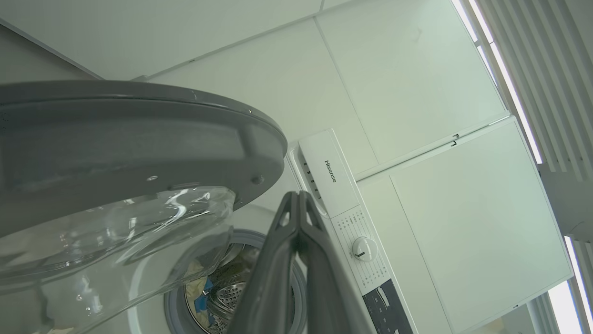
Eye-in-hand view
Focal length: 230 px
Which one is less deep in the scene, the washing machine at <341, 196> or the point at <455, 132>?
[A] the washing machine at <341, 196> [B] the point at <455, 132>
[A]

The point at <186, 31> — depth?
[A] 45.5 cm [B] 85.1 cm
[B]

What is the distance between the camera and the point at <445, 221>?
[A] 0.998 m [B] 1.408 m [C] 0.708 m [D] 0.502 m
[A]

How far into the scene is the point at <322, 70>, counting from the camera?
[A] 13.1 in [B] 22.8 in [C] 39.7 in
[C]

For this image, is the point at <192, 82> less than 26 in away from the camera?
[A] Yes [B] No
[B]

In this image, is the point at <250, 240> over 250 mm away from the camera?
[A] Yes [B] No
[A]

